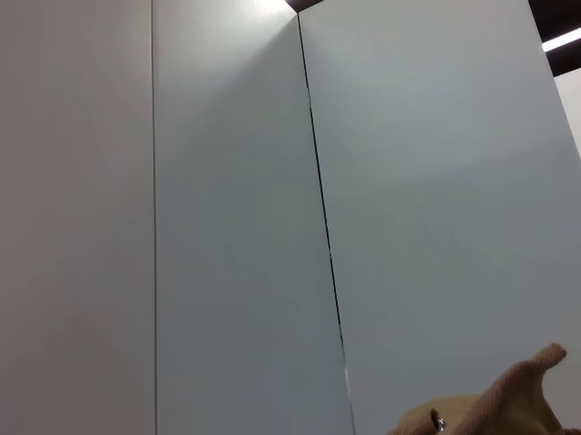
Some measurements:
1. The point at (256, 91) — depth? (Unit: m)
Approx. 0.891 meters
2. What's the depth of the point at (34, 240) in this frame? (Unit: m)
Approx. 0.489 meters
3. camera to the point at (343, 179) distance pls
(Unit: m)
Approx. 0.974 meters
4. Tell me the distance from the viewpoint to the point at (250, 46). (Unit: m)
Approx. 0.914 meters
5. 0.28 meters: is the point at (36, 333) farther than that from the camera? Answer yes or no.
Yes
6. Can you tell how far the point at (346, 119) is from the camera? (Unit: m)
Approx. 0.999 meters
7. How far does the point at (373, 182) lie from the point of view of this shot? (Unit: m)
Approx. 0.940 meters
